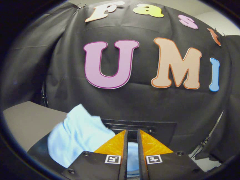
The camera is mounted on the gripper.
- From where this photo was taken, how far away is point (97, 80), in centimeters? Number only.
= 44.3
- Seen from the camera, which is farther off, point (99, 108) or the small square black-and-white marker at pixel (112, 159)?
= point (99, 108)
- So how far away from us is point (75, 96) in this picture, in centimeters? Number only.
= 48.2
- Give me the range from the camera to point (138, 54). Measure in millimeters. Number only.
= 403
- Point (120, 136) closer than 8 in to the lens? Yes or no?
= Yes.
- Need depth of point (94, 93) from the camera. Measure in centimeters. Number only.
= 45.8
